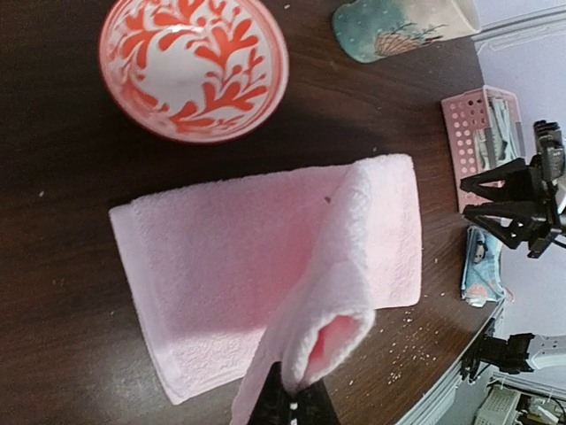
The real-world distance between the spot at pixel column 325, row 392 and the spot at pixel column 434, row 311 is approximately 16.3 inches.
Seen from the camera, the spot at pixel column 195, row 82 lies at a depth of 7.3 inches.
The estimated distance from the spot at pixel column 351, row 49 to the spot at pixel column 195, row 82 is 7.3 inches.
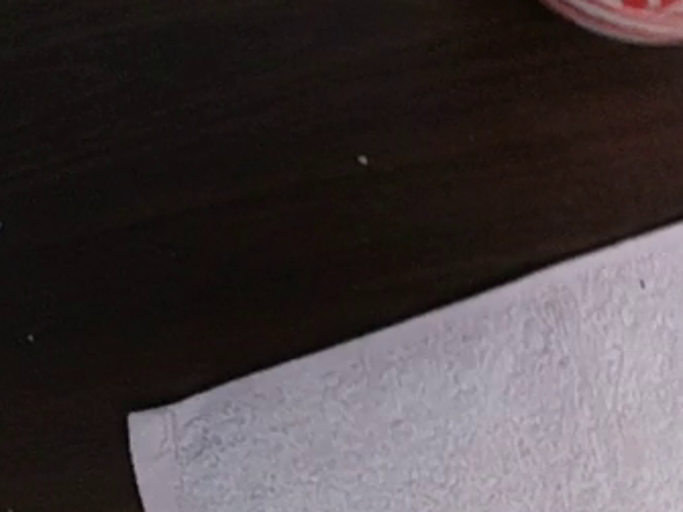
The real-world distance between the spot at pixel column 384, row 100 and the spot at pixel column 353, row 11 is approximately 1.5 inches.
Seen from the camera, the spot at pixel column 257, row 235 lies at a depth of 8.9 inches.
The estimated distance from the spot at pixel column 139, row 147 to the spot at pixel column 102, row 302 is 2.2 inches.
